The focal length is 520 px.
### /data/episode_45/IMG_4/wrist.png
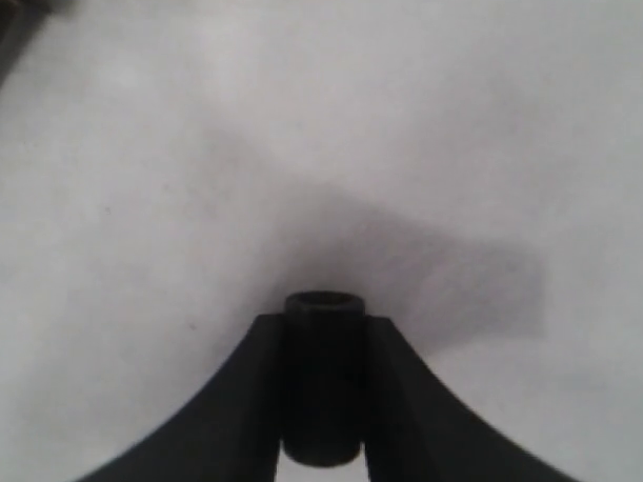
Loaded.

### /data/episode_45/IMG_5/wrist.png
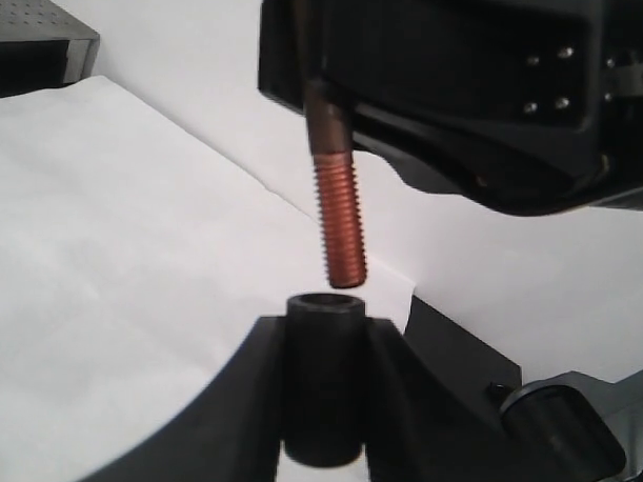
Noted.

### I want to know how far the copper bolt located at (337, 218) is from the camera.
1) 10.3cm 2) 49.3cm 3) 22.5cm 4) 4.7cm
1)

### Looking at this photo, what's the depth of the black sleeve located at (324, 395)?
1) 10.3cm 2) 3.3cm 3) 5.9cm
1)

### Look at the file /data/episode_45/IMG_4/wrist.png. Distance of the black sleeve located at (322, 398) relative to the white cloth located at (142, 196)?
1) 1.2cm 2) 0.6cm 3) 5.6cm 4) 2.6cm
3)

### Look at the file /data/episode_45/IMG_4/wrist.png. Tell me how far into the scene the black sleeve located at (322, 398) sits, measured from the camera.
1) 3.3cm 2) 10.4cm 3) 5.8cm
2)

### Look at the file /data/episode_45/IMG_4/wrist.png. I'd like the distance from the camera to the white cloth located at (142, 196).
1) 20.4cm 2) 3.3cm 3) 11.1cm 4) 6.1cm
3)

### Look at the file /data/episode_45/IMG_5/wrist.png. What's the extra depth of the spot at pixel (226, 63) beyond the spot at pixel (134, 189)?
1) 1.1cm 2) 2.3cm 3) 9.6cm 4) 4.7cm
3)

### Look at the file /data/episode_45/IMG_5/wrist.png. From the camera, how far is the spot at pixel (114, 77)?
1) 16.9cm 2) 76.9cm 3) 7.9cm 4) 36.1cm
2)

